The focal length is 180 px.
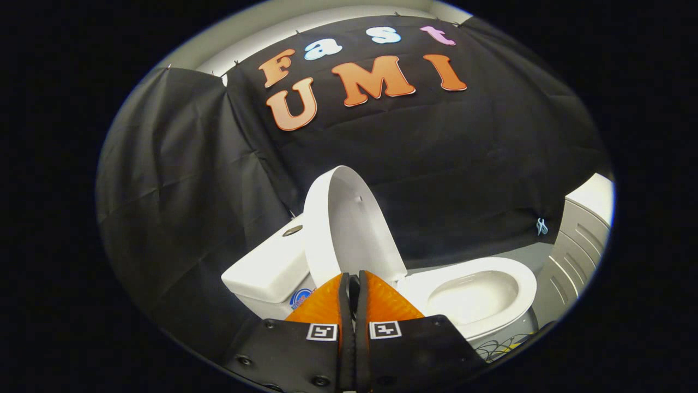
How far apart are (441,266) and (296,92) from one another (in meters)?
1.58

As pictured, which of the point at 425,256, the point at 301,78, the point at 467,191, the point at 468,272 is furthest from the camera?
the point at 425,256

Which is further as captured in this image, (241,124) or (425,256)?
(425,256)

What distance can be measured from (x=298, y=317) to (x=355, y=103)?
91.8 centimetres

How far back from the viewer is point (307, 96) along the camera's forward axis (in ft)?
2.45

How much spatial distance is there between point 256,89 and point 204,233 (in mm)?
969

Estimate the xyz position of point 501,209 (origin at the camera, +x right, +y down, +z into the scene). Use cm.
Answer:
(95.9, 4.1, 88.5)

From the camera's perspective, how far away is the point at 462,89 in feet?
2.04

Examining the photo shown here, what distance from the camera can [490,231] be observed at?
37.92 inches

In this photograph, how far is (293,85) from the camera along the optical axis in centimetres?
71.9

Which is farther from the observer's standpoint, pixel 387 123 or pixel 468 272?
pixel 387 123

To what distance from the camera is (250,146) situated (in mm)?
883

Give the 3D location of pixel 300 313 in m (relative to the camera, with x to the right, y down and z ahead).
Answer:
(-0.033, 0.075, 0.084)

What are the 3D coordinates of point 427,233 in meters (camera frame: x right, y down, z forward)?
(0.444, 0.212, 1.028)

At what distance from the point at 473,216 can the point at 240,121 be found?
1556mm

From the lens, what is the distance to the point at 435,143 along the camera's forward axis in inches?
31.21

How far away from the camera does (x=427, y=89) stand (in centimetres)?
66.6

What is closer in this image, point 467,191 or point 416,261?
point 467,191

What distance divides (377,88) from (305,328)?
0.96 meters

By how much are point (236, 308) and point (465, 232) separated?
148.2 cm

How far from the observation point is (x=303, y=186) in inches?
38.85

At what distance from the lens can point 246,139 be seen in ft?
2.82

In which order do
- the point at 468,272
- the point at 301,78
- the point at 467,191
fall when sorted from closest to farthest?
the point at 468,272
the point at 301,78
the point at 467,191
